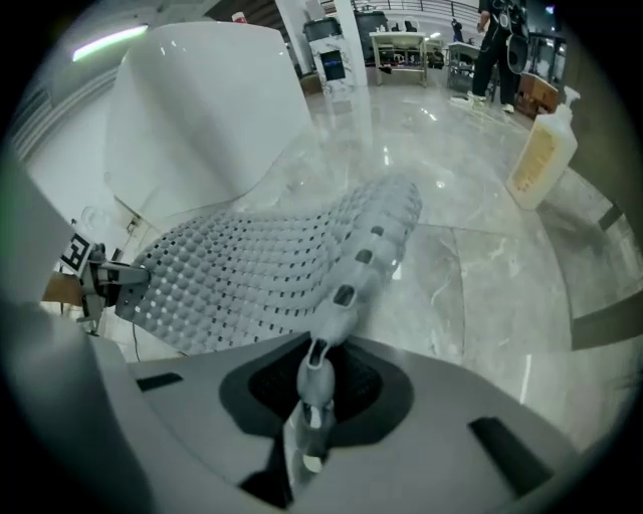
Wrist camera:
Q: Could you estimate how far the spot at 389,294 is from the camera, in centimetres? Roughly is fine.
A: 21 cm
Q: Give me the range from the camera to the spot at 405,258. Report lengths in centimetres. Roughly is fine.
A: 23 cm
Q: the depth at the spot at 251,270, in centimetres? Roughly is fine.
A: 23 cm
Q: Can you tell how far the spot at 308,298 is from the camera, in centimetres? Roughly is fine.
A: 19 cm
